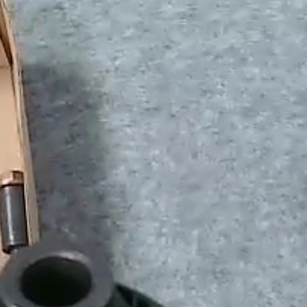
The spot at pixel (29, 40) — depth (inches)?
=> 16.8 inches
Find the depth of the spot at pixel (171, 72). (in inches)
=> 16.2 inches
Please estimate how far the spot at pixel (171, 72) lies from the spot at pixel (62, 53). (in inches)
=> 2.7 inches
the camera and the spot at pixel (108, 32) more than 9 inches apart? (Y/N)
=> Y
What's the range from the camera to the spot at pixel (50, 209) (inches)?
=> 14.7 inches
How far off is the spot at pixel (62, 53) from whoever took this picture (inches)?
=> 16.6 inches
Please verify whether the lens is less than 7 inches from the spot at pixel (65, 36). (Y/N)
=> N
